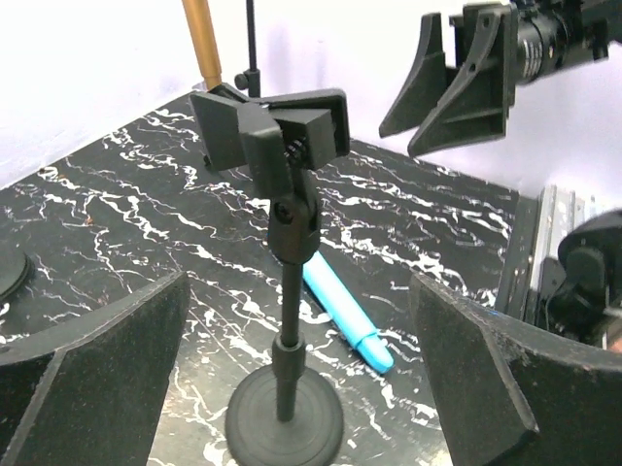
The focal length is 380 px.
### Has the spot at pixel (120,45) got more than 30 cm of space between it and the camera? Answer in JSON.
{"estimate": true}

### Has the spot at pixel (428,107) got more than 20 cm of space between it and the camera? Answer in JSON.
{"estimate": true}

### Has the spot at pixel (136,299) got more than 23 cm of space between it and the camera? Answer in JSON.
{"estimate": false}

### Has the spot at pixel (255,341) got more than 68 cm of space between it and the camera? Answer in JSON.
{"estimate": false}

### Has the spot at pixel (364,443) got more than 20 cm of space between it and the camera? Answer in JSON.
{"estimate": true}

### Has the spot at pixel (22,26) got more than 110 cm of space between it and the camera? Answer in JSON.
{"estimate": false}

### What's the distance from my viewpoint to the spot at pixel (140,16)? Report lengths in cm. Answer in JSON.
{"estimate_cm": 68.7}

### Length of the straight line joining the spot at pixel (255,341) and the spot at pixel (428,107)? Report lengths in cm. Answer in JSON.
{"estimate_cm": 30.5}

